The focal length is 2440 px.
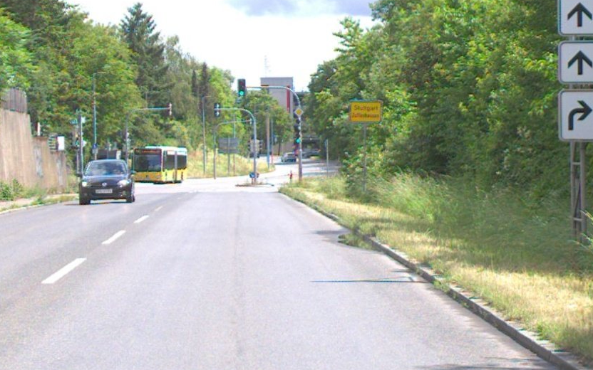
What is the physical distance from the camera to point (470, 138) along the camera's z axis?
2753 inches

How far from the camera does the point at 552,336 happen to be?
19.1 m

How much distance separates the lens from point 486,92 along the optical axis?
6562 centimetres

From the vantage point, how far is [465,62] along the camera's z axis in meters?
69.1

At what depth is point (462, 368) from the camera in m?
17.2
